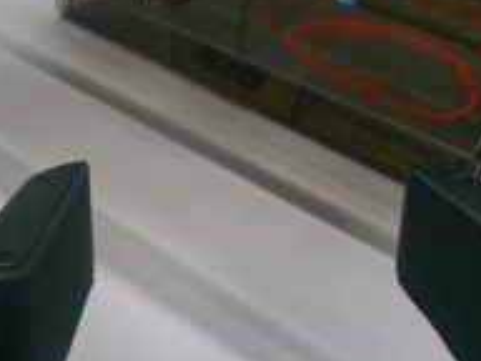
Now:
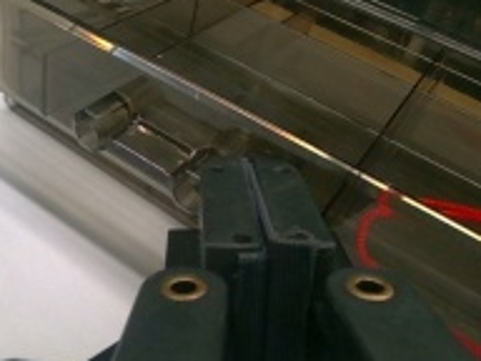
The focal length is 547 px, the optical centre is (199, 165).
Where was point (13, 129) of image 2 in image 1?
[54, 35]
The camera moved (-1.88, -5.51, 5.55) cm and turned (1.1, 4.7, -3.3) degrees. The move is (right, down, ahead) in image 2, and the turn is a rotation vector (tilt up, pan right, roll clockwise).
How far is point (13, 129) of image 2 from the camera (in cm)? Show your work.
Match in image 1: (54, 35)
Lens distortion: small
Corrected for the turn = (54, 35) rotated by (-1.1, -4.7, 3.3) degrees = (13, 33)
Parallax in y = 33 - 129 = -96 px
Pixels from centre = 33 - 165 = -132 px
Depth = (focal length × move down - pixels from centre × move ahead) / parallax = (547 × (-5.51) - (-132) × 5.55) / (-96) = (-3013.97 - (-732.6)) / (-96) = -2281.37 / (-96) = 23.8 cm
